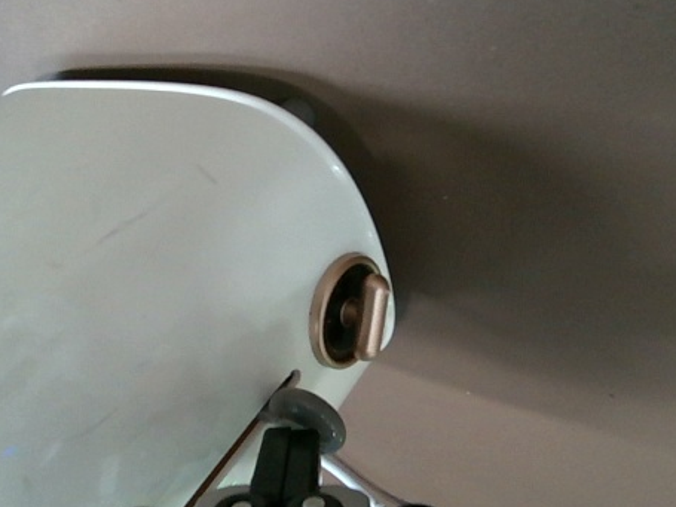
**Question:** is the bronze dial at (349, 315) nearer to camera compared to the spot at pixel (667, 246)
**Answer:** Nope.

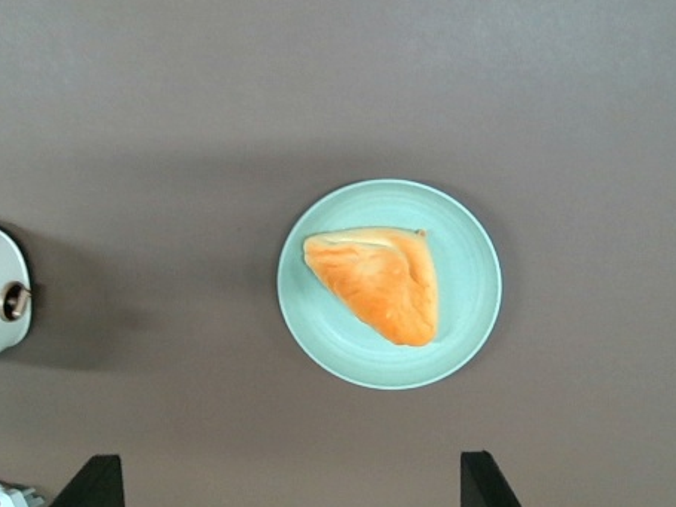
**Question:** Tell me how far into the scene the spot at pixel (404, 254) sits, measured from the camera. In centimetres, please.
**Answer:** 49.6 cm.

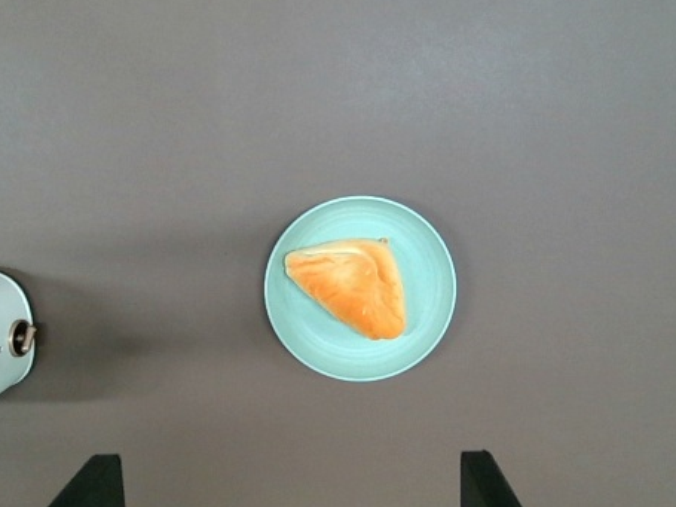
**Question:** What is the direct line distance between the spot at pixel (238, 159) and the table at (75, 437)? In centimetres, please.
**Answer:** 37.8 cm.

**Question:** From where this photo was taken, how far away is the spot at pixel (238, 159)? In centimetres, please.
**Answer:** 59.8 cm.

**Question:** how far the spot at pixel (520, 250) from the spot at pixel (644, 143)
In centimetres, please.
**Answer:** 16.6 cm.

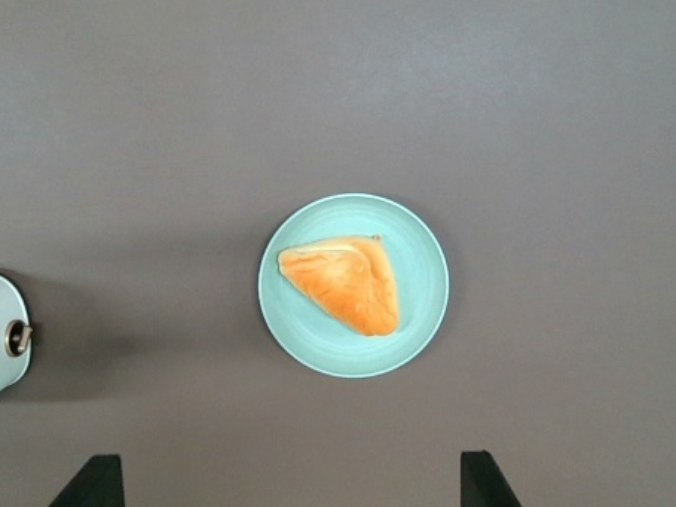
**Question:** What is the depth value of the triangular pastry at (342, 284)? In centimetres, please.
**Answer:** 58.2 cm.

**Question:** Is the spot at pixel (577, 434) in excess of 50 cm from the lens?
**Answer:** Yep.

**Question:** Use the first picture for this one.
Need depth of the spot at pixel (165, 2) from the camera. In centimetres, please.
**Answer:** 20.9 cm.

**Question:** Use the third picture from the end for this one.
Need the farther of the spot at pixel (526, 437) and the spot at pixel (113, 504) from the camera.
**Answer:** The spot at pixel (526, 437).

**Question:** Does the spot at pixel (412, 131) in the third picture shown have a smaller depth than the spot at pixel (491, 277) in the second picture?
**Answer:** Nope.

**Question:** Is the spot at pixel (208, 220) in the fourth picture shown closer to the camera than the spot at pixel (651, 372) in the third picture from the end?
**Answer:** Nope.

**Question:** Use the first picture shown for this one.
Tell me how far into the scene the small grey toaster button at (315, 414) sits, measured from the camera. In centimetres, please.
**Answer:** 15.4 cm.

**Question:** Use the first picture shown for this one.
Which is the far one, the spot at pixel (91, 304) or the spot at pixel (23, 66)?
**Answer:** The spot at pixel (23, 66).

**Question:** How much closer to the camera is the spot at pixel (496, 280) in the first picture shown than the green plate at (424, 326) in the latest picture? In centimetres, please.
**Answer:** 41.3 cm.

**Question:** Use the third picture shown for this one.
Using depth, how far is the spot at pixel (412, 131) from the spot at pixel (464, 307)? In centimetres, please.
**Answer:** 19.7 cm.

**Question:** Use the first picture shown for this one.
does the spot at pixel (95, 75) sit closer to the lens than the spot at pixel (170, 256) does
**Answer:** Nope.

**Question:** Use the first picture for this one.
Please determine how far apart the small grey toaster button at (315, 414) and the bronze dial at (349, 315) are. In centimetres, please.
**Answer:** 4.5 cm.

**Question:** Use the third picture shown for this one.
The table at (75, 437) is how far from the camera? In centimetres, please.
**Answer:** 66.1 cm.

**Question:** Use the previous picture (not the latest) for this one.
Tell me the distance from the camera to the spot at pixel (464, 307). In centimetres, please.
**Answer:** 62.7 cm.

